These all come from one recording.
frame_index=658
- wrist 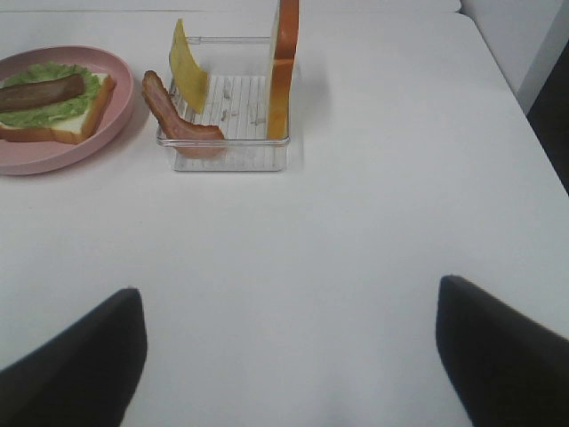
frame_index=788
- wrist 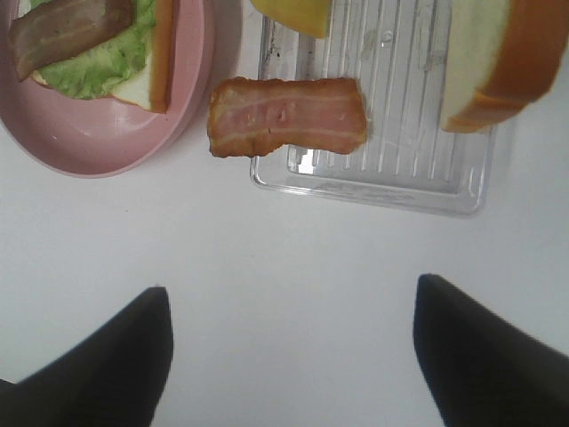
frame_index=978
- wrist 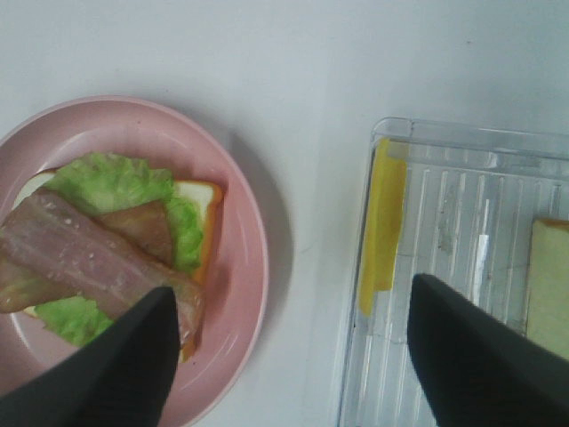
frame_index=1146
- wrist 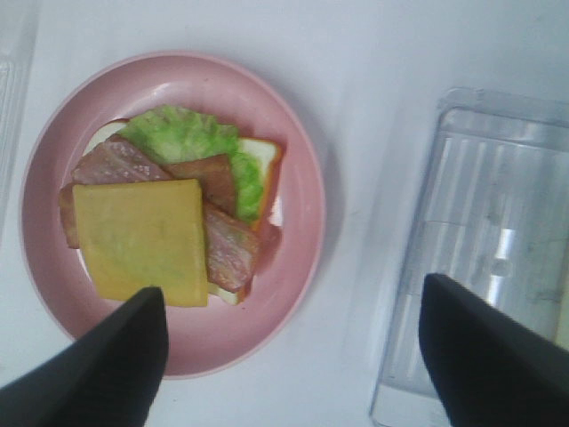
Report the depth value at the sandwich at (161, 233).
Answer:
About 282 mm
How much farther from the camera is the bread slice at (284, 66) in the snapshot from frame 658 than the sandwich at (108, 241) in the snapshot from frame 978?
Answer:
159 mm
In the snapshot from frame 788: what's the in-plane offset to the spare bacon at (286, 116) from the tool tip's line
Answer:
Right by 5 mm and up by 18 mm
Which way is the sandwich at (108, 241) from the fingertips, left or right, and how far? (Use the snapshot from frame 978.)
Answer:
Left by 103 mm
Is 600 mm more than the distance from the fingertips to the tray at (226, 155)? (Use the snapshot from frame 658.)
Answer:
Yep
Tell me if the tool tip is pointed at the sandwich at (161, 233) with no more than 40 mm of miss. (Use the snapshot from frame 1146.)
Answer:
Nope
